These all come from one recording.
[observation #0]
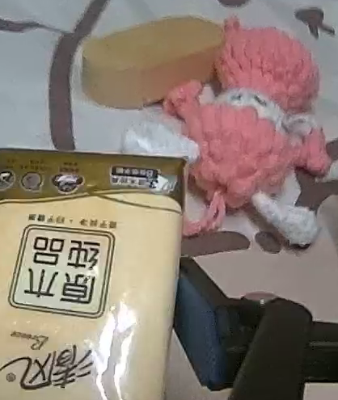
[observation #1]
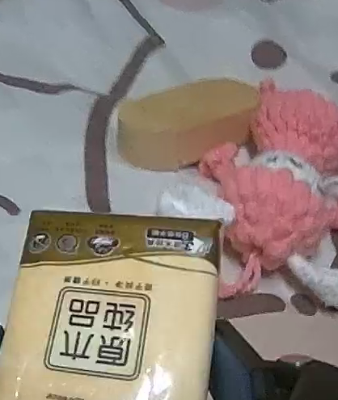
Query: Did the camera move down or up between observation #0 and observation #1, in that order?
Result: Up
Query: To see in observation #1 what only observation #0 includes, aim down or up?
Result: Down
